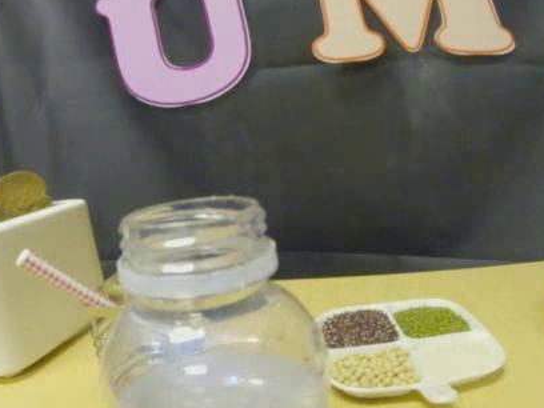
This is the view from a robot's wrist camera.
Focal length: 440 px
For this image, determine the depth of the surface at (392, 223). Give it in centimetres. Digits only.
67.7
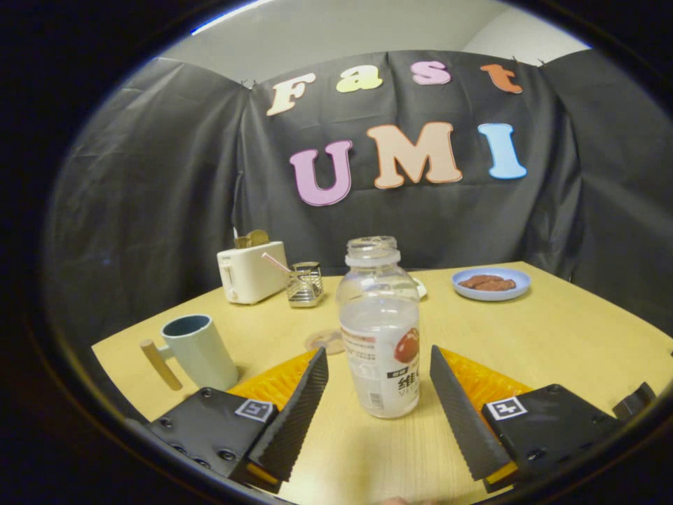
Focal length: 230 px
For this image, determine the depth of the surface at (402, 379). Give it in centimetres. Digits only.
14.1
